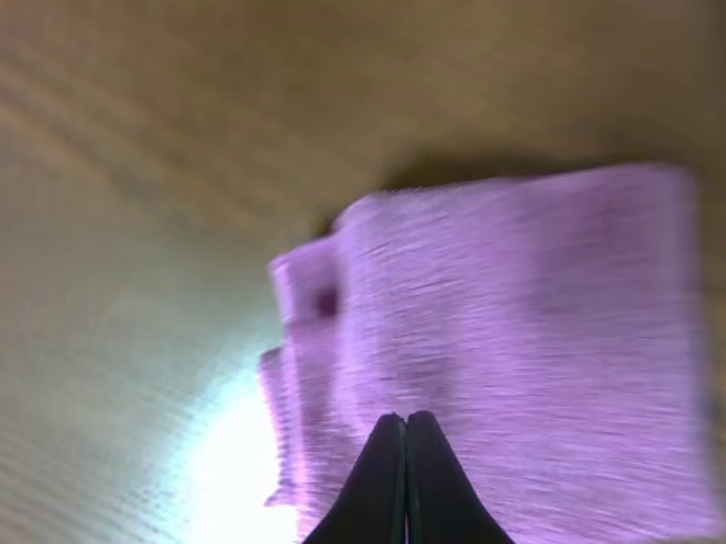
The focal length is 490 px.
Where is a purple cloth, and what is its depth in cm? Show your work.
Pixel: (489, 301)
Endpoints: (264, 386), (701, 347)
Span in the image = sqrt((701 - 264)**2 + (386 - 347)**2) = 439 px
Real span ~ 17.7 cm
Distance = focal length * real span / span in the image = 490 * 17.7 / 439 = 19.8 cm
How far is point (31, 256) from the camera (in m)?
0.212
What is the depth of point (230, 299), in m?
0.206
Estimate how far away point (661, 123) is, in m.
0.185
